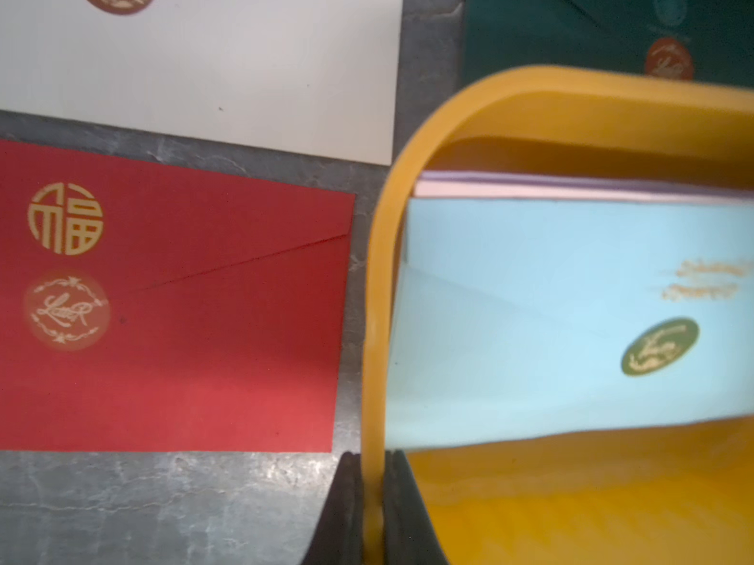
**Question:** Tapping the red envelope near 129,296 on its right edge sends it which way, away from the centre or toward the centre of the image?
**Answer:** away from the centre

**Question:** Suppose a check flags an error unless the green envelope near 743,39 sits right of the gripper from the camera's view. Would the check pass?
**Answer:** yes

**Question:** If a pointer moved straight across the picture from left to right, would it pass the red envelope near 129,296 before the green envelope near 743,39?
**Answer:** yes

